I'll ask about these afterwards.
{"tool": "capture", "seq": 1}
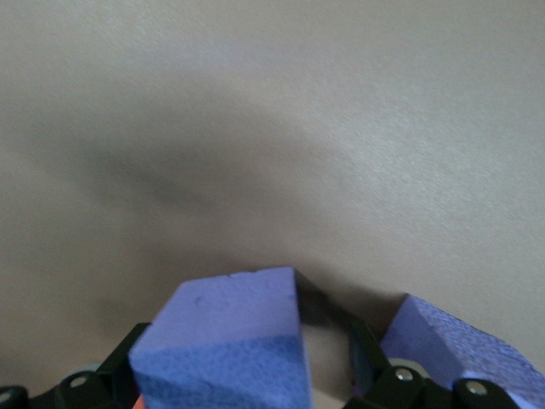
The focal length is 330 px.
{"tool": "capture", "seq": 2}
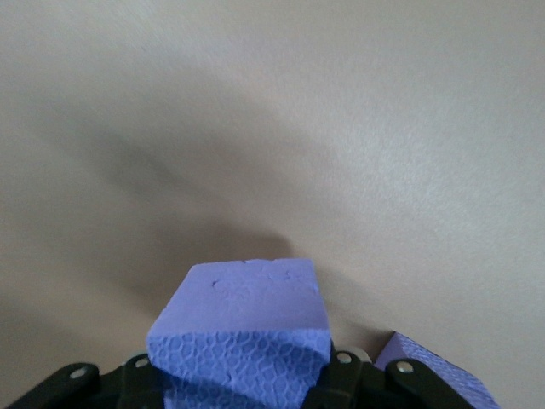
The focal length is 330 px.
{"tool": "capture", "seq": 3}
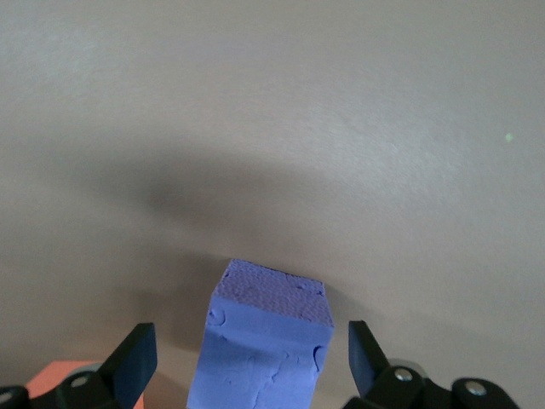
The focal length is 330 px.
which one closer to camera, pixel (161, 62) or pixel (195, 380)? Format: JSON {"estimate": "pixel (195, 380)"}
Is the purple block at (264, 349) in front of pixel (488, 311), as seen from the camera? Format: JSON {"estimate": true}
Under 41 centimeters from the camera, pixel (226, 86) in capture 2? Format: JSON {"estimate": true}
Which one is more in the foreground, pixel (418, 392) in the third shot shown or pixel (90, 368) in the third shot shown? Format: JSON {"estimate": "pixel (418, 392) in the third shot shown"}
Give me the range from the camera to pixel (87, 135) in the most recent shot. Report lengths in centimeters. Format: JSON {"estimate_cm": 20.2}
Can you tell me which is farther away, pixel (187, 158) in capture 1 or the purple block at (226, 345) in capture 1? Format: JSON {"estimate": "pixel (187, 158) in capture 1"}
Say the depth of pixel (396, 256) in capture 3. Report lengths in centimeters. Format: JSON {"estimate_cm": 20.3}
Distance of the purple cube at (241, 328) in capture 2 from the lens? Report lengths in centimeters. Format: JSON {"estimate_cm": 10.5}
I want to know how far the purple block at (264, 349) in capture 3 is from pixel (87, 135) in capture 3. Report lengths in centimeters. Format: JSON {"estimate_cm": 16.4}
